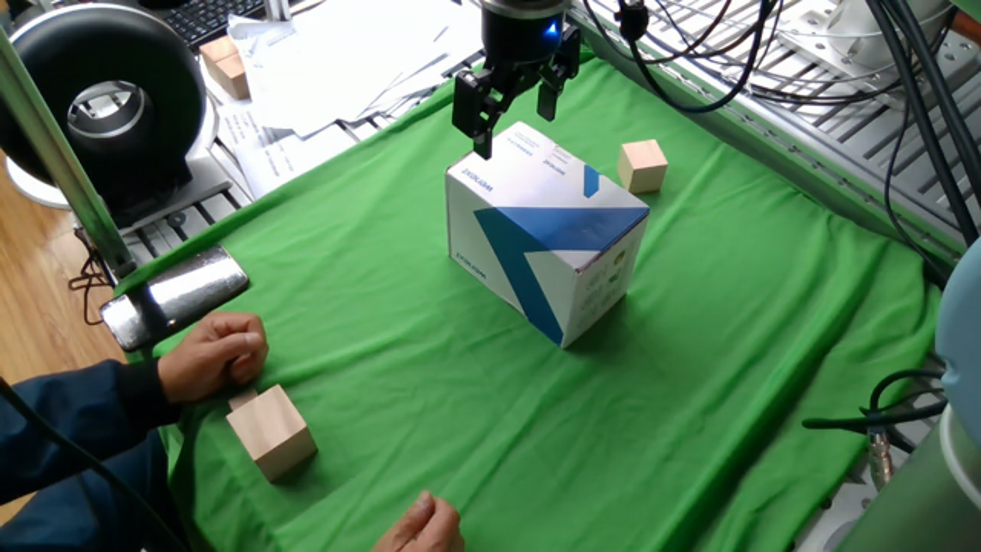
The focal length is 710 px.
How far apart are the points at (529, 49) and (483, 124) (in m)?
0.09
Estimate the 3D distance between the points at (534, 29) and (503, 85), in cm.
6.9
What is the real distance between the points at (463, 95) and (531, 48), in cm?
7.6
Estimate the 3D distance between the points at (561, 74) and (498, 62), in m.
0.11
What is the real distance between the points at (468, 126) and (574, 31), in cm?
14.1
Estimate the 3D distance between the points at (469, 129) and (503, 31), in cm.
9.7
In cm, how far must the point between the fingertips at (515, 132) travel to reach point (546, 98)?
4.8
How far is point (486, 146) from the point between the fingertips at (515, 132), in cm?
5.3
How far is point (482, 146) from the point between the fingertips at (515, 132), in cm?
5.4
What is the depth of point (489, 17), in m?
0.62
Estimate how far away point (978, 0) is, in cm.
35.0
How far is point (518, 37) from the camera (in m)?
0.62
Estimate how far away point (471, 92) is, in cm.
64.2
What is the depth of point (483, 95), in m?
0.68
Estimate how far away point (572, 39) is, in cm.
69.2
